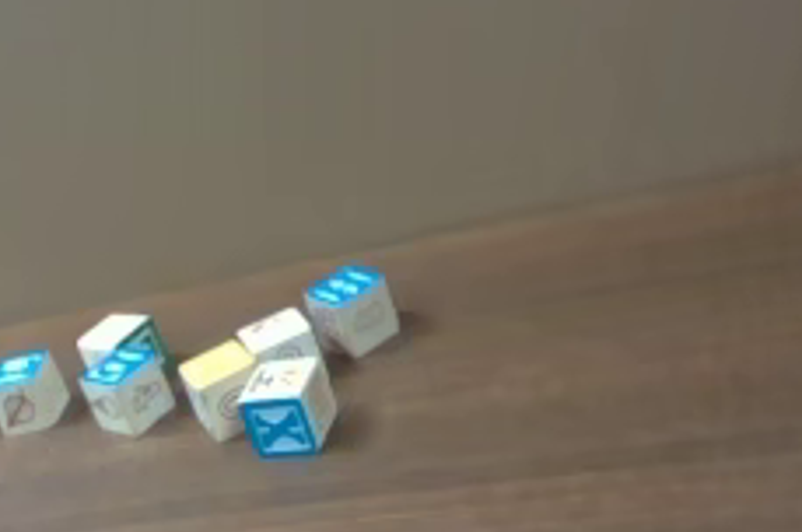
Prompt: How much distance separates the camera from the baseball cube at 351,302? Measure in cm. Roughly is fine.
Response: 53 cm

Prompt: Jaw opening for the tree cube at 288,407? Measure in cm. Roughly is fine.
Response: 4 cm

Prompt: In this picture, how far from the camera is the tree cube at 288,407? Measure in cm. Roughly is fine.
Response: 47 cm

